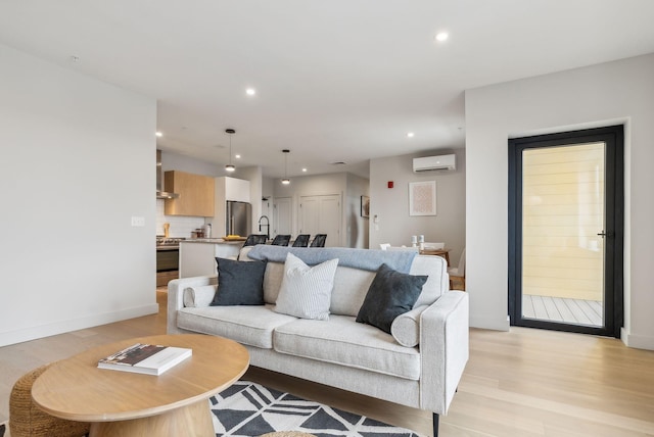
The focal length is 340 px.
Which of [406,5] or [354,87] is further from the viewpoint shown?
[354,87]

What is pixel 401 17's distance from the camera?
2.55 m

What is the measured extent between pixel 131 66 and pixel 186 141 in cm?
283

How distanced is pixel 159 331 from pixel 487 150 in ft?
13.1

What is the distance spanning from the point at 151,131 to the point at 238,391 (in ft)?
11.2

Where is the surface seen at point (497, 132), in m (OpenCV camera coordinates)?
(1.85, -0.94, 3.64)

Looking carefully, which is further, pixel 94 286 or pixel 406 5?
pixel 94 286

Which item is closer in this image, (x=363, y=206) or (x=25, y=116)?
(x=25, y=116)

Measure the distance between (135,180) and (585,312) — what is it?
5.22m

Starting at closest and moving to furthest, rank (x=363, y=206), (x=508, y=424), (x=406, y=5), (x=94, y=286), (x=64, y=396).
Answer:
(x=64, y=396) → (x=508, y=424) → (x=406, y=5) → (x=94, y=286) → (x=363, y=206)

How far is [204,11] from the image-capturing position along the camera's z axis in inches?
98.2

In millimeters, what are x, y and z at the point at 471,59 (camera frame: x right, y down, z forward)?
(1367, -1503, 3172)

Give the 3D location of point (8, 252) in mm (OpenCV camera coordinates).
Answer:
(-2853, 307, 3006)

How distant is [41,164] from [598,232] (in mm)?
5588

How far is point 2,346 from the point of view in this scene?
2945 millimetres

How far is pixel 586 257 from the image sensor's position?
3.53 meters

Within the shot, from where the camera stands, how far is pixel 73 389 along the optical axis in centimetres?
121

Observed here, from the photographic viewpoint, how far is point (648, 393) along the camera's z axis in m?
2.20

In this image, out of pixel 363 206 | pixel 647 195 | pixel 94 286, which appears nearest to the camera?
pixel 647 195

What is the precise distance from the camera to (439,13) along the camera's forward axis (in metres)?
2.50

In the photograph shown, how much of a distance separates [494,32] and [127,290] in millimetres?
4543

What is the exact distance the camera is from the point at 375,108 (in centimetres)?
452

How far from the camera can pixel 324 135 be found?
5.77m
